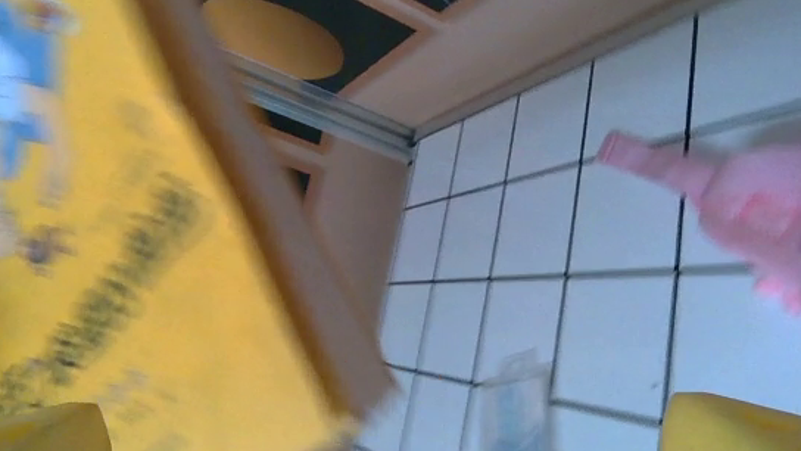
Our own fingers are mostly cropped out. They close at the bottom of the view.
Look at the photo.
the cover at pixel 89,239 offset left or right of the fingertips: left: 8.8 cm
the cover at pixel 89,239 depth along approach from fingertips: 8.7 cm
